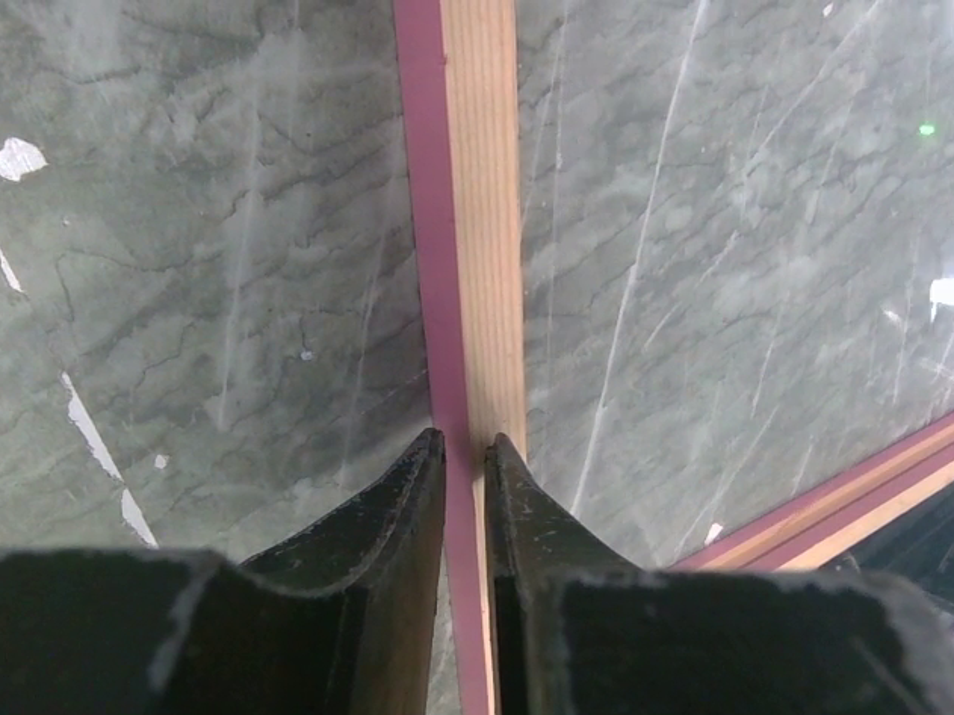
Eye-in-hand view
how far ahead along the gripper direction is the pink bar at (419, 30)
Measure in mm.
approx. 48 mm

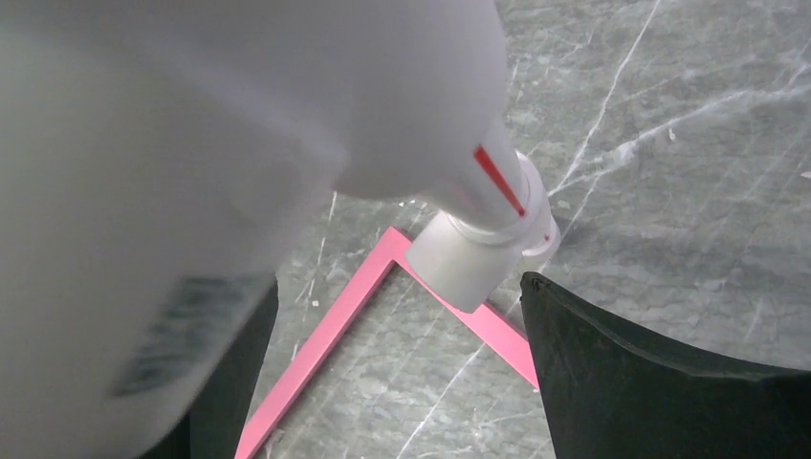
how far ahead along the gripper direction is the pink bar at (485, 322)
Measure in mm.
approx. 57 mm

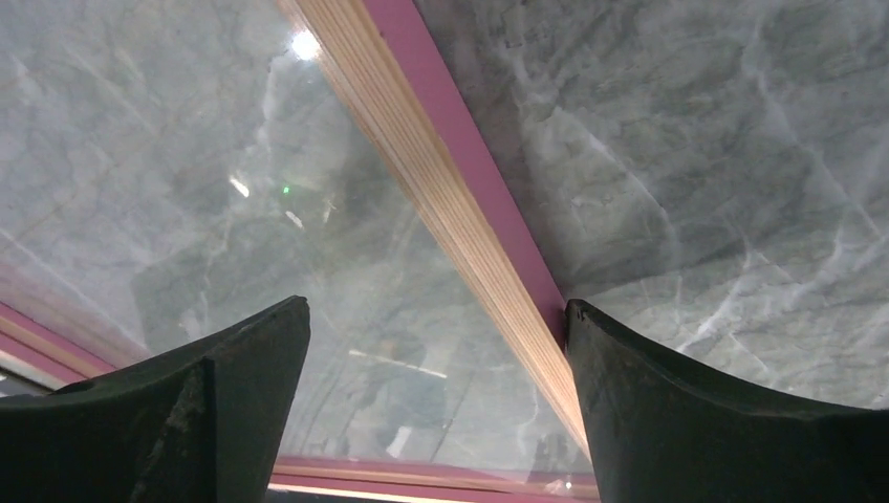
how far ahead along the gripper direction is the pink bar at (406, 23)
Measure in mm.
approx. 15 mm

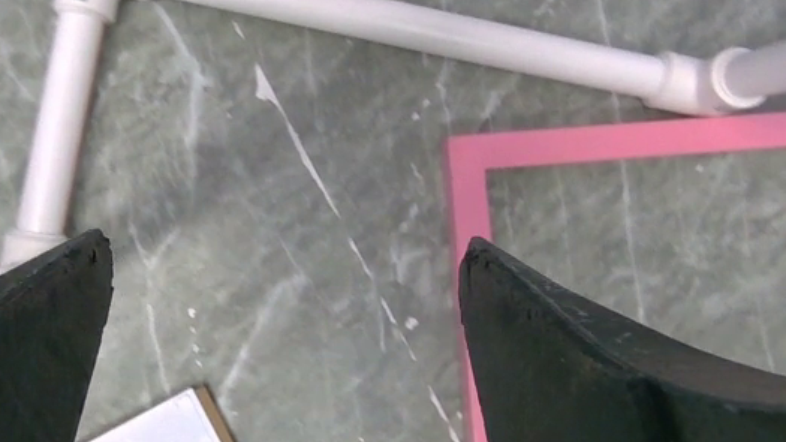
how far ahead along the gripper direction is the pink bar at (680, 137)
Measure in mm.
approx. 170 mm

